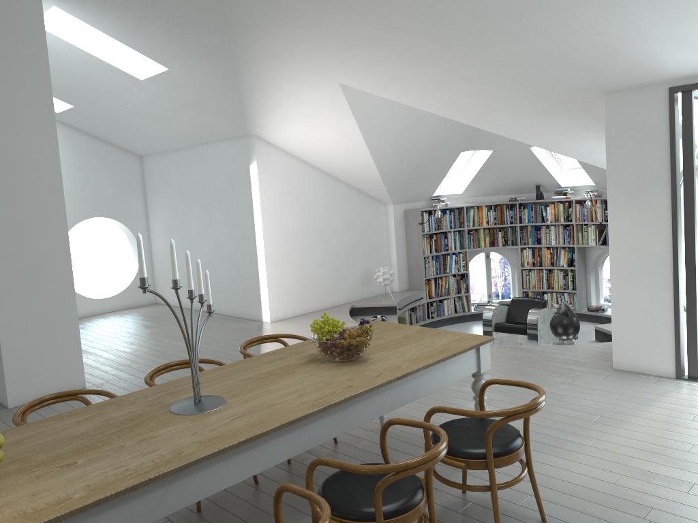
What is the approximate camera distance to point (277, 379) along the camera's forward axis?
3210mm

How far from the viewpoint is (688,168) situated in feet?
15.9

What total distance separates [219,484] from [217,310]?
23.5ft

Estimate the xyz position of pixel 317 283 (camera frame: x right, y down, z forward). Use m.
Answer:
(-0.48, 0.61, 9.08)

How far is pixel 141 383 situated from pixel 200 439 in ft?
12.8

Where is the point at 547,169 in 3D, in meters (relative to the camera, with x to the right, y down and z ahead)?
(3.26, -1.22, 9.90)

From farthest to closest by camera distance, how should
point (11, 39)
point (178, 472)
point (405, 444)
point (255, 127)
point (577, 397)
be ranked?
point (255, 127), point (11, 39), point (577, 397), point (405, 444), point (178, 472)

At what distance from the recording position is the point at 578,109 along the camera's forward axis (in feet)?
18.5

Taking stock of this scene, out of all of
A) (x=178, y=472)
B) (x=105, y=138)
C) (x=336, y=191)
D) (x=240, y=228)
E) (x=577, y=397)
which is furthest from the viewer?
(x=105, y=138)

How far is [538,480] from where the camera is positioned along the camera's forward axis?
3.54 m

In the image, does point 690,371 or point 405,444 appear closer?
point 405,444

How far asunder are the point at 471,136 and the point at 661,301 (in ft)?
14.9

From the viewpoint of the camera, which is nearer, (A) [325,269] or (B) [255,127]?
(B) [255,127]

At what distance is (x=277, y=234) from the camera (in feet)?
28.0

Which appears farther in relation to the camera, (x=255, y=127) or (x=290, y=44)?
(x=255, y=127)

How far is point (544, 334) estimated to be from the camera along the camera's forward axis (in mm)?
8305

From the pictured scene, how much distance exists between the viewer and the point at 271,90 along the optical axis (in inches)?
264

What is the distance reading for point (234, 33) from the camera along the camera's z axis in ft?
18.5

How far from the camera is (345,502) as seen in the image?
249cm

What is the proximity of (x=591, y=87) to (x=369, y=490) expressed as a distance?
4.08 meters

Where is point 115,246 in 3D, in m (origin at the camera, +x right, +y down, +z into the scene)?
(-6.70, 0.10, 17.33)

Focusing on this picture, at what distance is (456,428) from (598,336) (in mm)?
4447

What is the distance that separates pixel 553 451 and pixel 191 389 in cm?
234
